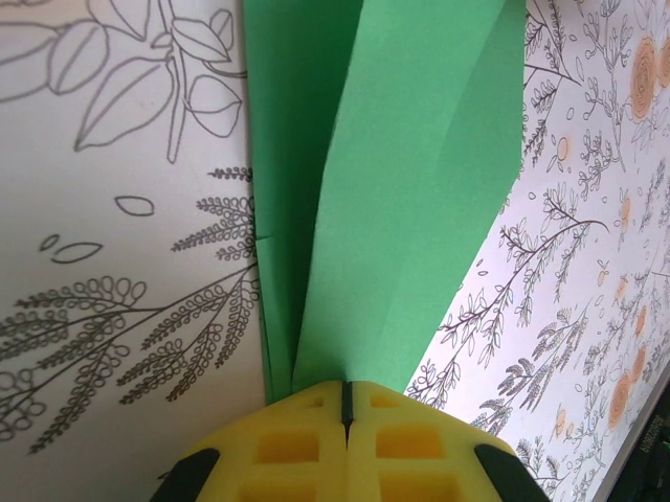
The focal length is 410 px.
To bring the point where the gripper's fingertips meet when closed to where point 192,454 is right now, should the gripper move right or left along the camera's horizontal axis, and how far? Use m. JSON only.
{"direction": "left", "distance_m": 0.024}

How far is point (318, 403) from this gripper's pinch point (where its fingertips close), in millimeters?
16

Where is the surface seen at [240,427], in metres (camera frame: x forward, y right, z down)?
(0.070, -0.017, 0.030)

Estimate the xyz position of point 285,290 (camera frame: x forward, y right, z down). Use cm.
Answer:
(8.0, -1.1, 0.8)

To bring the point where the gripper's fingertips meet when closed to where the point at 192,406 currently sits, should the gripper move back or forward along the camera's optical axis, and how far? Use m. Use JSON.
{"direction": "back", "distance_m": 0.021}

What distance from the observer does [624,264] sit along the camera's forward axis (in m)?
0.232

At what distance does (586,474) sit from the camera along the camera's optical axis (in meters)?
0.249

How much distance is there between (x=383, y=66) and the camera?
0.079 meters

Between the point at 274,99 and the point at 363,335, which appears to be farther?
the point at 363,335

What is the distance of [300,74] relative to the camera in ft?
0.241

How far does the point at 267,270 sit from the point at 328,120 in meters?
0.031

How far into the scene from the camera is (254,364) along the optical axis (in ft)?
0.261

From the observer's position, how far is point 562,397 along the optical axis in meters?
0.199

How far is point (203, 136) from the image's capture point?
0.218ft

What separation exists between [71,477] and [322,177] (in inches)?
2.49

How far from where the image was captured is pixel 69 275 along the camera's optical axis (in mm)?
57

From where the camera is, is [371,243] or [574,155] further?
[574,155]

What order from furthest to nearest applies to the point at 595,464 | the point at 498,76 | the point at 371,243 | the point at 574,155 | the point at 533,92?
the point at 595,464, the point at 574,155, the point at 533,92, the point at 498,76, the point at 371,243

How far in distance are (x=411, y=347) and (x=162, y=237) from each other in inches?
2.75

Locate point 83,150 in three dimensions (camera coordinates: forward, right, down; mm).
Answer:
(56, -35, -14)

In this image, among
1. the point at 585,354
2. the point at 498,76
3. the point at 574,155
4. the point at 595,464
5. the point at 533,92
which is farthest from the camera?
the point at 595,464

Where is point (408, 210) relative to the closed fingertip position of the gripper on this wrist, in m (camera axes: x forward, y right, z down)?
(0.001, 0.015, -0.044)

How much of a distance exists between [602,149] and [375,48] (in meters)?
0.155

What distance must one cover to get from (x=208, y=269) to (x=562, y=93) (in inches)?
5.68

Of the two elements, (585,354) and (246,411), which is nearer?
(246,411)

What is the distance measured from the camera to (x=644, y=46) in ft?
0.648
